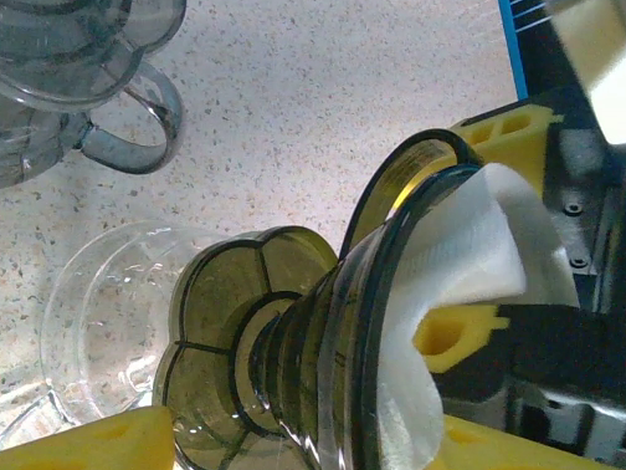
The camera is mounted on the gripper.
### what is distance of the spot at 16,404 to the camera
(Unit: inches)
7.4 inches

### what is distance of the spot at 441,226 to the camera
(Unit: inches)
3.8 inches

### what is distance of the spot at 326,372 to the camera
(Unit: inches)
3.8 inches

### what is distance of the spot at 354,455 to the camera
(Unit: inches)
3.1 inches

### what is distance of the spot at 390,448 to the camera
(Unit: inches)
3.1 inches

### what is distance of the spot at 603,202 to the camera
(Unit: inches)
6.3 inches

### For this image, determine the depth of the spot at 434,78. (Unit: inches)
18.9 inches

